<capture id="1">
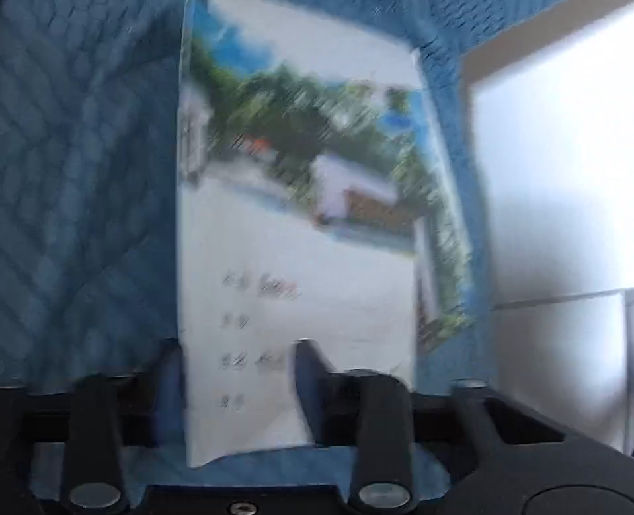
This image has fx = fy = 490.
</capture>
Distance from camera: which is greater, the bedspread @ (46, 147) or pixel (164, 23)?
Pixel (164, 23)
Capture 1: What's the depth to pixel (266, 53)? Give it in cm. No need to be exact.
25 cm
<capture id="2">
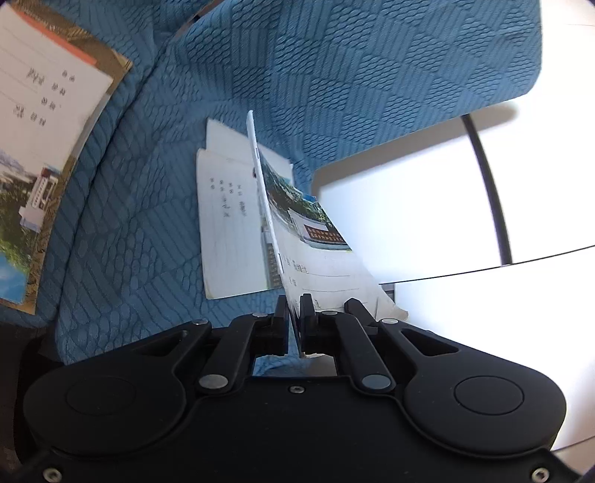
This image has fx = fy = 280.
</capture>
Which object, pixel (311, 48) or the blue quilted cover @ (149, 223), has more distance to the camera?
Pixel (311, 48)
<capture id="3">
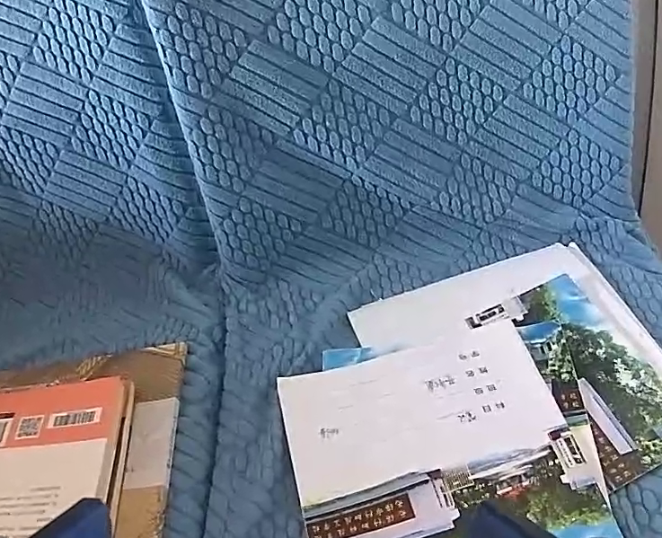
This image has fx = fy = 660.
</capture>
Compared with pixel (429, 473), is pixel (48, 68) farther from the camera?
Yes
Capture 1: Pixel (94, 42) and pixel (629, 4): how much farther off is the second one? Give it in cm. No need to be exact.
20 cm
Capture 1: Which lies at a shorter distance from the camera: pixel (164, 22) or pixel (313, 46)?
Pixel (164, 22)
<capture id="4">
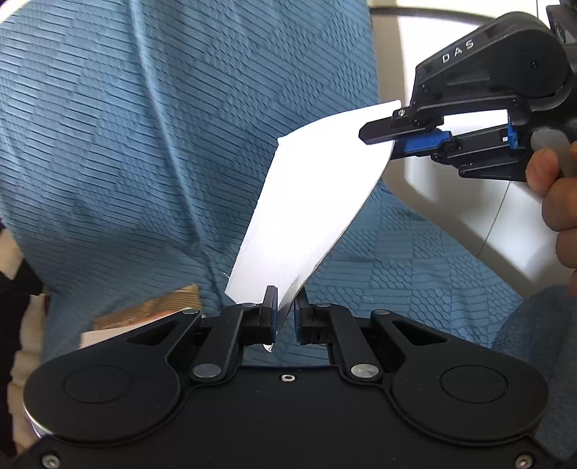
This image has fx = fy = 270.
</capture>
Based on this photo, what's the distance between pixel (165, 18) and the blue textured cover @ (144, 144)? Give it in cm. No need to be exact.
19 cm
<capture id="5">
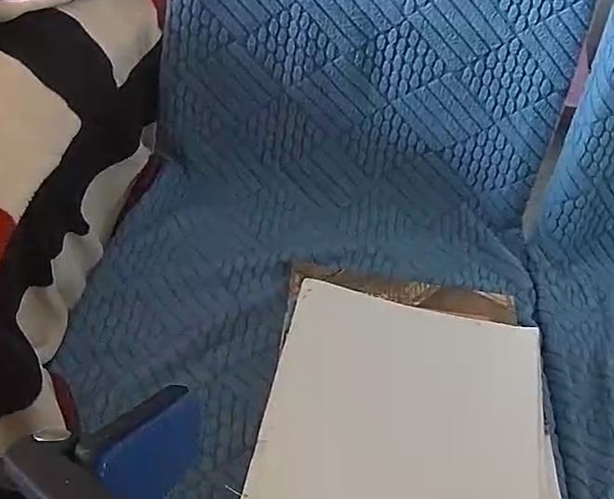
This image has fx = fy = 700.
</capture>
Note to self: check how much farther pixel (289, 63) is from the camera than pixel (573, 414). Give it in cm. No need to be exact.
10 cm
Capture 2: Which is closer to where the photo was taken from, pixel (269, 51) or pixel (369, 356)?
Pixel (369, 356)
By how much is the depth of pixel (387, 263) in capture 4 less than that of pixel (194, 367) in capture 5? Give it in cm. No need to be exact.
12 cm
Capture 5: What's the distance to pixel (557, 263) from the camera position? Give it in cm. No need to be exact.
62 cm
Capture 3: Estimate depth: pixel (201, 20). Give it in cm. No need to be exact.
42 cm
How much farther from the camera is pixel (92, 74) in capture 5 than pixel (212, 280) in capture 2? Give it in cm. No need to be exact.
22 cm
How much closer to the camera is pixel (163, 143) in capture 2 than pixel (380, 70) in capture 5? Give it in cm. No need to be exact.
32 cm
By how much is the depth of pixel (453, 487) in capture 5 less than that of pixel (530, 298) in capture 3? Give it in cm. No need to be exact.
7 cm
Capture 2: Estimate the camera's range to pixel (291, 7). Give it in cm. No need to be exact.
25 cm
